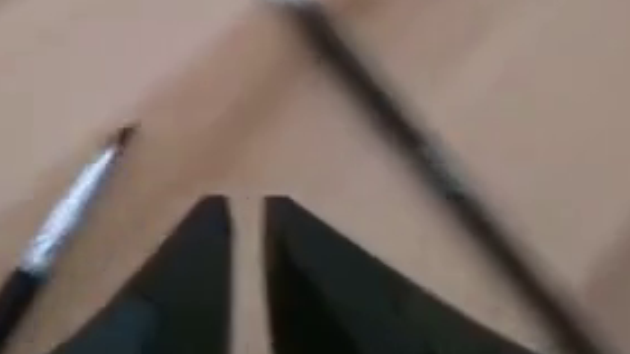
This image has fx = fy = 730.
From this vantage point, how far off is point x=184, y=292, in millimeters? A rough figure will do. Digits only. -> 74
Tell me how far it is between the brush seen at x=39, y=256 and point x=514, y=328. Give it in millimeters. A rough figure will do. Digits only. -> 99
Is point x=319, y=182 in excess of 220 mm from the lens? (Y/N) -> N
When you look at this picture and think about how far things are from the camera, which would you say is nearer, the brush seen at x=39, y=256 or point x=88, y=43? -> brush seen at x=39, y=256
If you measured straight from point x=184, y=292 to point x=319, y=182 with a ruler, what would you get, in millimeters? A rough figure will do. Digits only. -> 94
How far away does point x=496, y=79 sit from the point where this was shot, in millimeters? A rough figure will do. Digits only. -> 186
